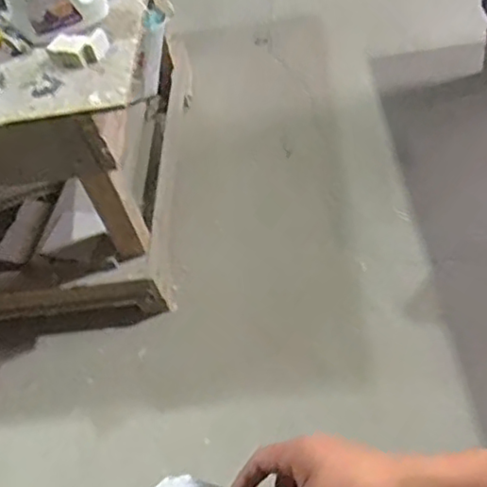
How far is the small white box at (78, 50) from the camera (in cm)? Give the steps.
Edge pixels: (47, 53), (110, 41)
Real size ≈ 12.3 cm
Apparent size = √((110 - 47)² + (53 - 41)²) = 64 px
Focal length ≈ 640 px
Distance = focal length × real size / apparent size = 640 × 12.3 / 64 = 123.0 cm
